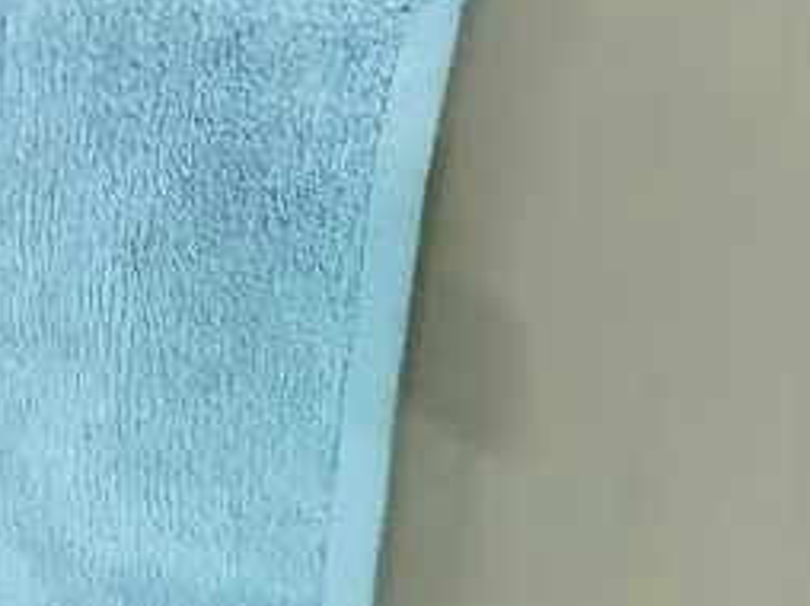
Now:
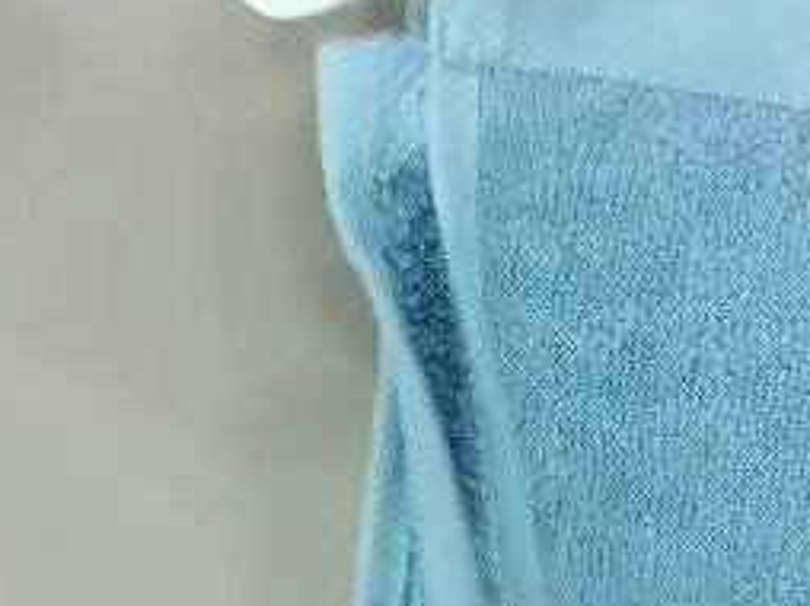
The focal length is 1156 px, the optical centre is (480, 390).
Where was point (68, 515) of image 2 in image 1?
out of view
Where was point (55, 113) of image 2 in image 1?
out of view
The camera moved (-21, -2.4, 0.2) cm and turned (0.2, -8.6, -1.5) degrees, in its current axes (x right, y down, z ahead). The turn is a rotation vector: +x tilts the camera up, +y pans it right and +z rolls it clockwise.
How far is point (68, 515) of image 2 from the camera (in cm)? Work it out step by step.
Same point in image 1: out of view, so can't triangulate
Depth by eye ≈ 21.0 cm
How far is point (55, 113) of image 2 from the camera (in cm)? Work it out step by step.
Same point in image 1: out of view, so can't triangulate
Depth by eye ≈ 18.6 cm
